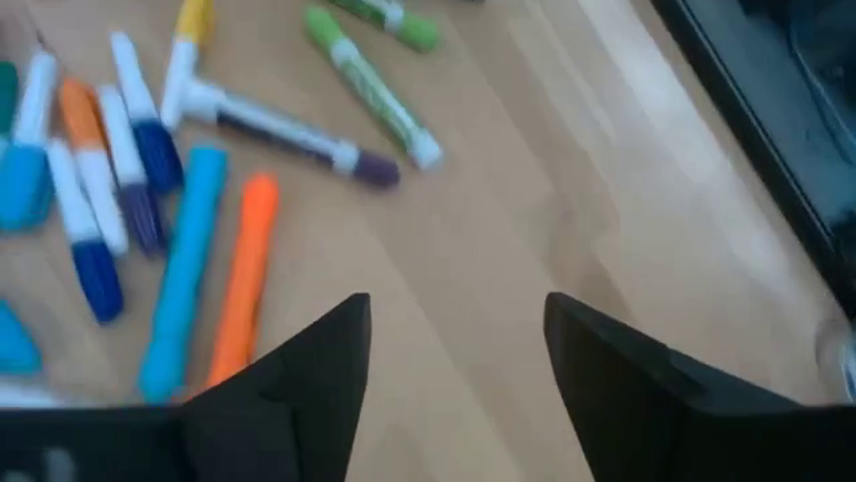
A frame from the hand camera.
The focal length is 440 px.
Is the orange marker located at (241, 289) leftward or rightward of the gripper? It may not be in the frame, in which case answer can't see it. left
